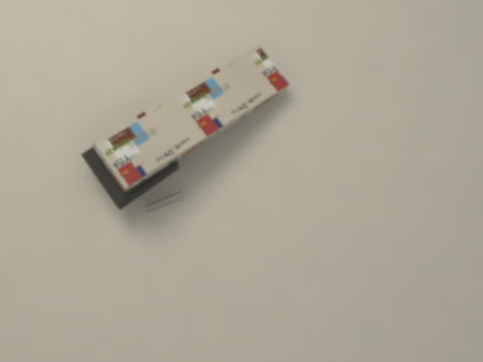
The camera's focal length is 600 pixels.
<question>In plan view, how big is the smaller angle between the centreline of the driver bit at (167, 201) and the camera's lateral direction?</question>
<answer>23°</answer>
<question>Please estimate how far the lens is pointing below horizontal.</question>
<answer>79°</answer>
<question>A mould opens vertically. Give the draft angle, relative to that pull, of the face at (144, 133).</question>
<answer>78°</answer>
